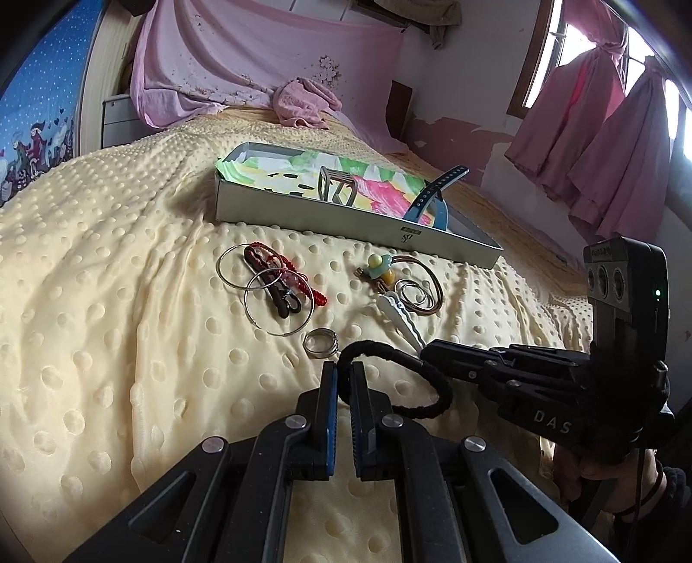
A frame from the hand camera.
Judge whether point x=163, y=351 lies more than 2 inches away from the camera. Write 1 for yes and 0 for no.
1
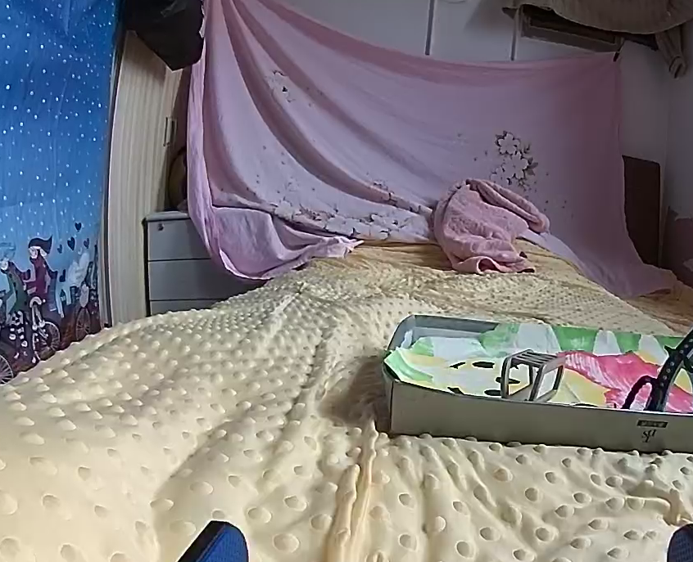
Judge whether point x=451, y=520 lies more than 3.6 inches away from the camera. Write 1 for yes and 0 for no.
1
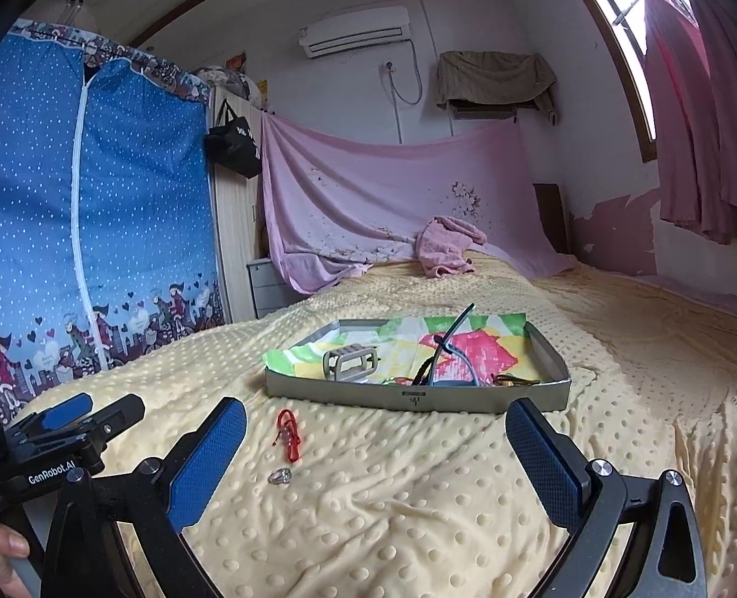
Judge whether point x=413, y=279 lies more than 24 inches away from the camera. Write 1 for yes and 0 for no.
1
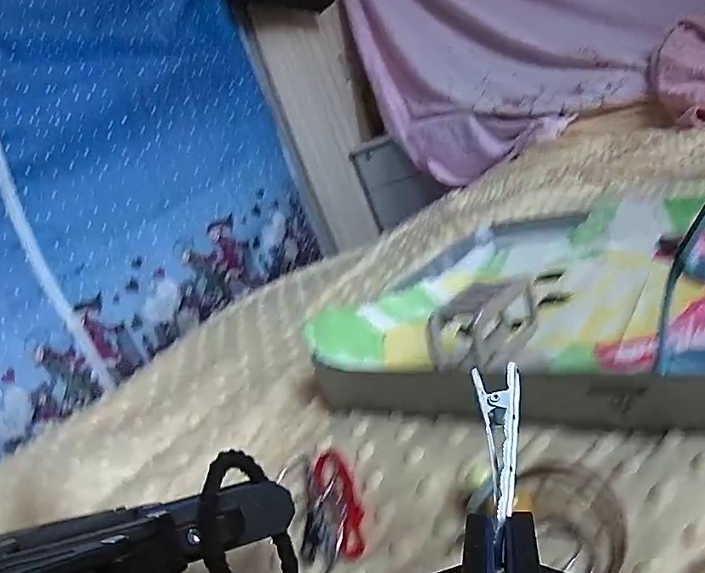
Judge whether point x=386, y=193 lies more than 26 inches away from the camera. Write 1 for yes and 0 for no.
1
